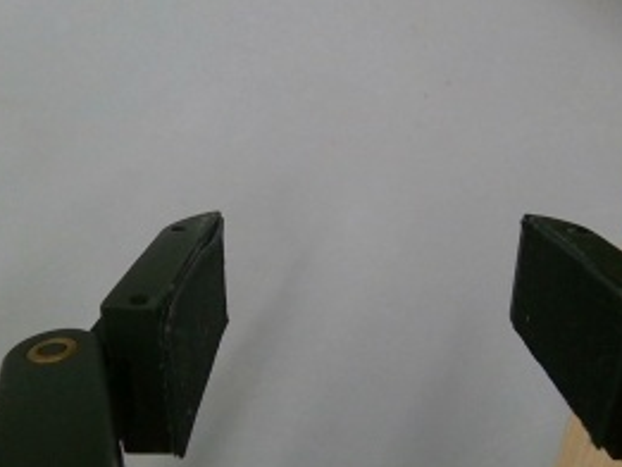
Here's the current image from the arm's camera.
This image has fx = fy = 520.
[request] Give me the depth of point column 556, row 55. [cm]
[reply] Depth: 23.4 cm.
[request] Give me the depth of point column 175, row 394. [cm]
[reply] Depth: 7.6 cm.
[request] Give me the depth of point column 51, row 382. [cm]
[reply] Depth: 6.4 cm.
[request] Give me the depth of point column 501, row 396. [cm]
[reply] Depth: 17.3 cm.
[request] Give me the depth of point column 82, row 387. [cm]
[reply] Depth: 6.3 cm.
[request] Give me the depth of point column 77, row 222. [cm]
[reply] Depth: 16.3 cm.
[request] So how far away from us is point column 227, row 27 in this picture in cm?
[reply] Approximately 20.1 cm.
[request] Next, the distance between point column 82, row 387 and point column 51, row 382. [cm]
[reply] 0.4 cm or so.
